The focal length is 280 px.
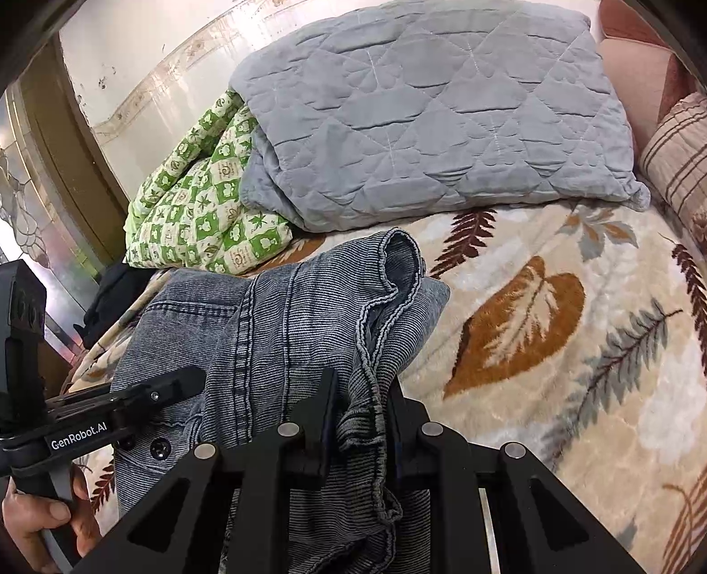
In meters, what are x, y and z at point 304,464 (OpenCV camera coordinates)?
(-0.014, 0.049, 0.065)

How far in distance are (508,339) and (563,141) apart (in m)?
0.28

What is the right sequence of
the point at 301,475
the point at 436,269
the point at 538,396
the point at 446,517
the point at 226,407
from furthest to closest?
the point at 436,269
the point at 538,396
the point at 226,407
the point at 301,475
the point at 446,517

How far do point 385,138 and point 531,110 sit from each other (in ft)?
0.67

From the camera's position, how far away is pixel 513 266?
0.821 feet

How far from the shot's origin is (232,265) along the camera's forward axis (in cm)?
39.1

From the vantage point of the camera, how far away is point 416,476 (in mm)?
61

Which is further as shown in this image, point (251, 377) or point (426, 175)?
point (426, 175)

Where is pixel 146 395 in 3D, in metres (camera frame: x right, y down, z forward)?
(-0.116, 0.058, 0.114)

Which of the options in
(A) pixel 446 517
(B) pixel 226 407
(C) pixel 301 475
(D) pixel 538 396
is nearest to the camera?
(A) pixel 446 517

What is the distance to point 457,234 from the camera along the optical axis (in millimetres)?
319

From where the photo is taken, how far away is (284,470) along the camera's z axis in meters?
0.06

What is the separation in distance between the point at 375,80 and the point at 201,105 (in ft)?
2.18

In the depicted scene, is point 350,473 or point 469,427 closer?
point 350,473

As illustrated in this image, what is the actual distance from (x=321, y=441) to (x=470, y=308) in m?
0.20

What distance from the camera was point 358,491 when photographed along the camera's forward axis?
7.6 centimetres

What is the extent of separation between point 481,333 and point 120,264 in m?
0.75

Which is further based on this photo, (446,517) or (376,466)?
(376,466)

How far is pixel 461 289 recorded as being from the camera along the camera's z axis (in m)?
0.25

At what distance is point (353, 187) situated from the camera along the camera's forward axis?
1.097 ft

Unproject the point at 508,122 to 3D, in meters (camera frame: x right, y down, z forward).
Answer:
(0.192, -0.211, 0.264)

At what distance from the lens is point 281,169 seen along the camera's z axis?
335mm

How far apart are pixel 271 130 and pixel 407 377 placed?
331 mm
